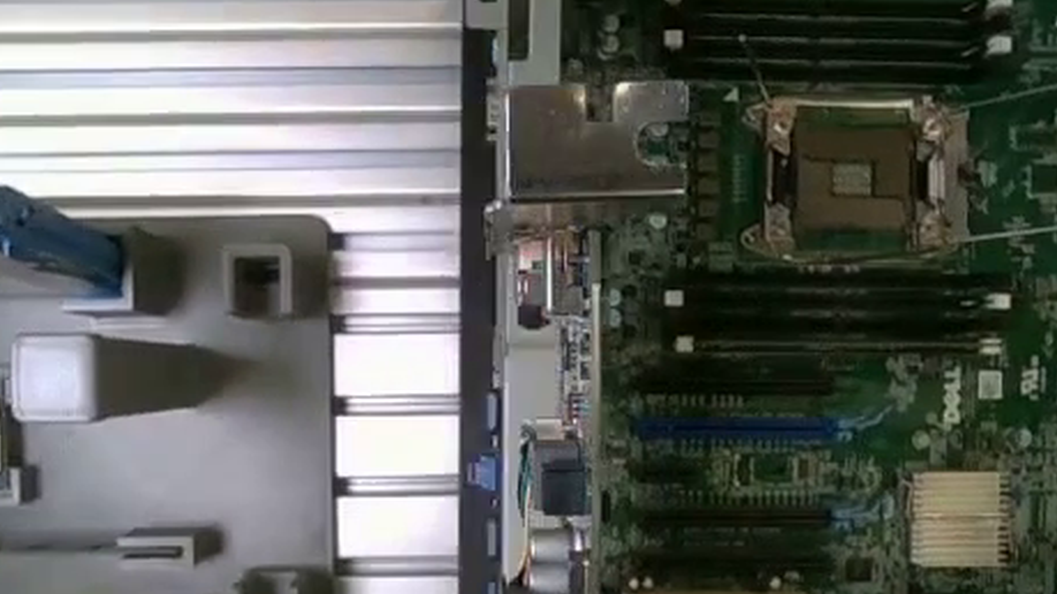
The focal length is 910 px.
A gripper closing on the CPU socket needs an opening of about 0.09 m.
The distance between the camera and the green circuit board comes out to 0.42 m.
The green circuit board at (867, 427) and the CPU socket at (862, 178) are 0.11 m apart.
